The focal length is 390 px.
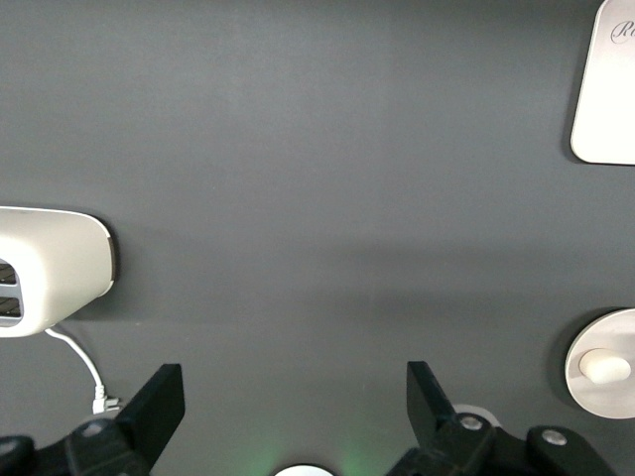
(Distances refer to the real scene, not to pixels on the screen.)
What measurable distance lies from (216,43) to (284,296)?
1.247 ft

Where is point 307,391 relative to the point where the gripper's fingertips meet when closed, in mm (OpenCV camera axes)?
(-13, 193, 493)

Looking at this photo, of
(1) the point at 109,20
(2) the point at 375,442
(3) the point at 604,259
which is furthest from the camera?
(2) the point at 375,442

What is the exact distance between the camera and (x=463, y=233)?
585 millimetres

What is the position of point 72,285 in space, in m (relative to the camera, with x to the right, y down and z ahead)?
(-0.323, 0.056, 0.497)

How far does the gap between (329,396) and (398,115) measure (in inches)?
18.44

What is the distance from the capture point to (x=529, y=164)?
0.558 meters

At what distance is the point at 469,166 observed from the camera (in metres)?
0.560

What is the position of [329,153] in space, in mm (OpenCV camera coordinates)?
(13, -129, 558)

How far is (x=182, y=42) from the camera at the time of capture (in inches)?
20.63

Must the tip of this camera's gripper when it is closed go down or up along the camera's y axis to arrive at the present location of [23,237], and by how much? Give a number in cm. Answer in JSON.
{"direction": "up", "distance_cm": 6.8}

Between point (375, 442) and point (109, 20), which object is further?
point (375, 442)

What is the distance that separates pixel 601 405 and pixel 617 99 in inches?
19.08

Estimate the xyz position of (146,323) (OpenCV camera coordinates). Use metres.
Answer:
(-0.287, 0.135, 0.631)

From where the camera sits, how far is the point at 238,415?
67.2cm

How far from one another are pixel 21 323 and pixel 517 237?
67.8 cm

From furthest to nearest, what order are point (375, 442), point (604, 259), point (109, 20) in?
point (375, 442) → point (604, 259) → point (109, 20)

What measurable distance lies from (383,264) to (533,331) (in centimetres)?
27.5

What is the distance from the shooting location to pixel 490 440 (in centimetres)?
9.9

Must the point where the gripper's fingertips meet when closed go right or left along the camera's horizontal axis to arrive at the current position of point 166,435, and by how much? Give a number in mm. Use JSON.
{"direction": "left", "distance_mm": 44}

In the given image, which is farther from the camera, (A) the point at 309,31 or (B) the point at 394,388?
(B) the point at 394,388

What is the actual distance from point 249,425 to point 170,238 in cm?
35.8

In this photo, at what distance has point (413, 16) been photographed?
0.512 metres

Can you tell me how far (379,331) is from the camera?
627 millimetres

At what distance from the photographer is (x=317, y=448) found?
2.252ft

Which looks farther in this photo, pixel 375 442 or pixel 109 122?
pixel 375 442

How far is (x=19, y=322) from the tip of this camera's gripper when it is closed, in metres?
0.454
